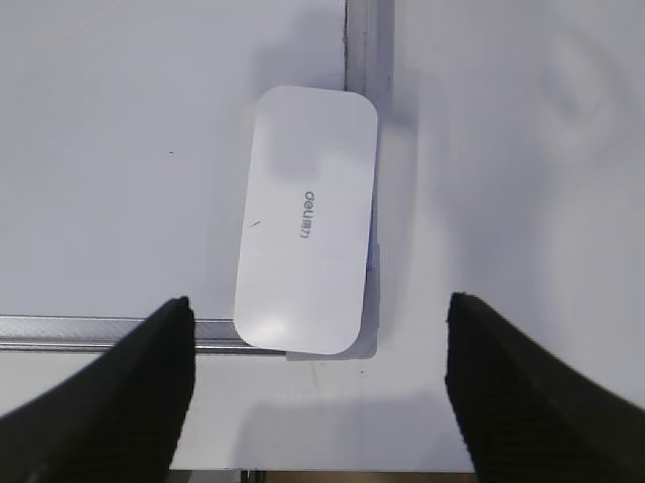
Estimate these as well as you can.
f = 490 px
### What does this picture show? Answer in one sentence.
A white, rounded rectangular eraser with deli branding rests over the corner of a metal-framed whiteboard, with dark gripper fingers at the lower left and right.

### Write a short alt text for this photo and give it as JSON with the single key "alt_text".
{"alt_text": "A white rounded eraser lying on the corner of a metal-framed board, with two dark gripper fingers below"}

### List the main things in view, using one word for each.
Eraser, board, gripper

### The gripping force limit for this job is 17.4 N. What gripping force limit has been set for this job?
17.4 N

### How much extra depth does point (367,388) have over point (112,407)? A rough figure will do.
about 8 inches

